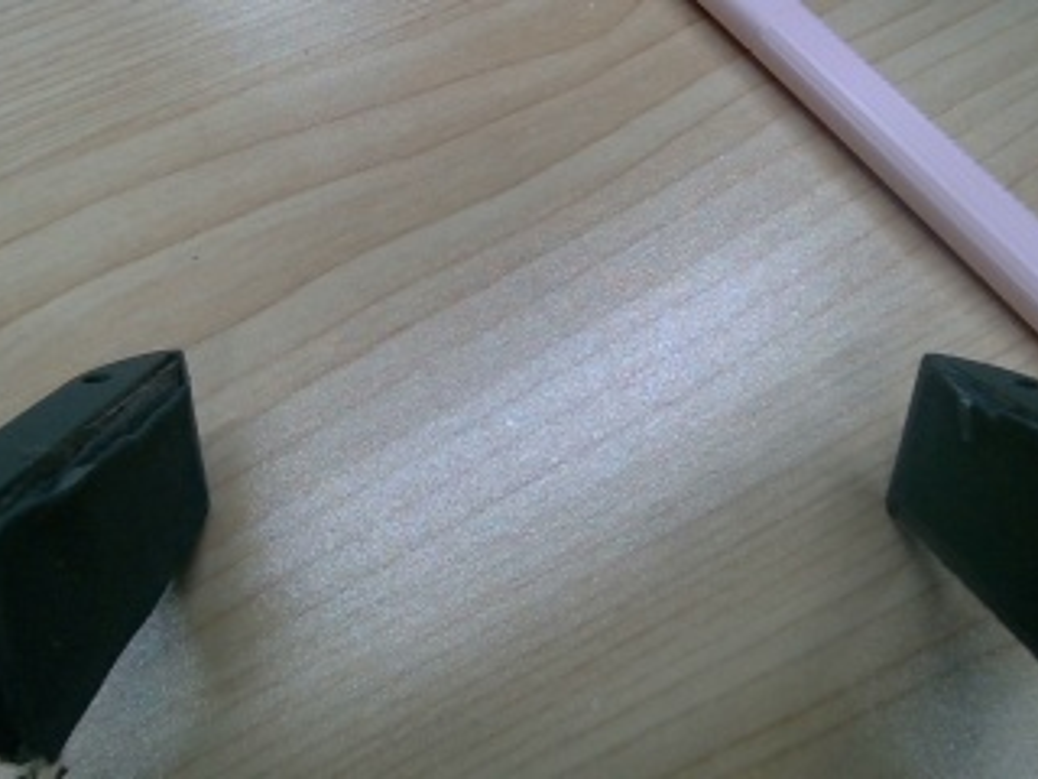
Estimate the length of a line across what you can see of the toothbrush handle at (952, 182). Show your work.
Actual size ≈ 1.2 cm
Endpoints: (923, 215), (973, 160)
Apparent size = √((973 − 923)² + (215 − 160)²) = 74 px
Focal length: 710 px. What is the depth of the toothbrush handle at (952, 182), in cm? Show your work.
Distance from the camera = focal length × actual size / apparent size = 710 × 1.2 / 74 = 11.5 cm
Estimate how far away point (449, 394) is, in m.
0.104
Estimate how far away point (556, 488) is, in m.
0.099
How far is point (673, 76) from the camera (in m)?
0.129
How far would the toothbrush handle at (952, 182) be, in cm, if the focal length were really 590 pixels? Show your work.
Distance from the camera = focal length × actual size / apparent size = 590 × 1.2 / 74 = 9.6 cm
